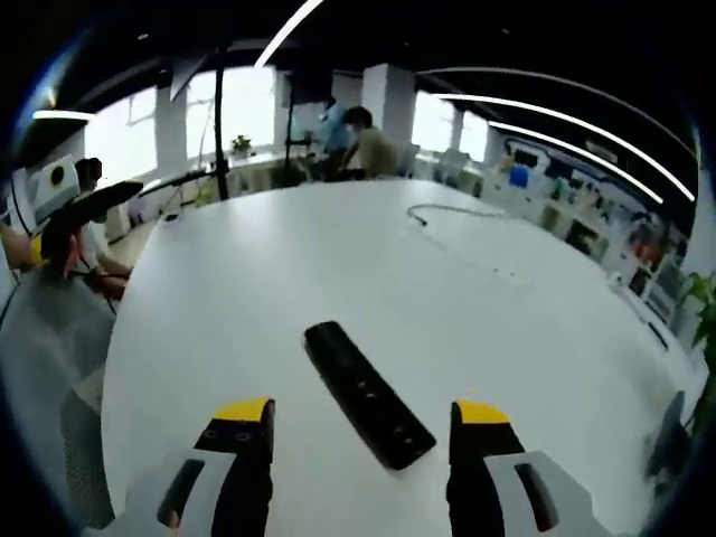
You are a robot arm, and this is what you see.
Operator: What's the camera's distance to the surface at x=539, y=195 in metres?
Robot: It's roughly 2.09m from the lens.
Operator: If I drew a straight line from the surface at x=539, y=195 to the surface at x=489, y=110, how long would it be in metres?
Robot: roughly 3.05m
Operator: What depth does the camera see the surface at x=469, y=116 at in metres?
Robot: Depth: 3.67m.
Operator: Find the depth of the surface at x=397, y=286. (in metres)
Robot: Close to 0.31m.
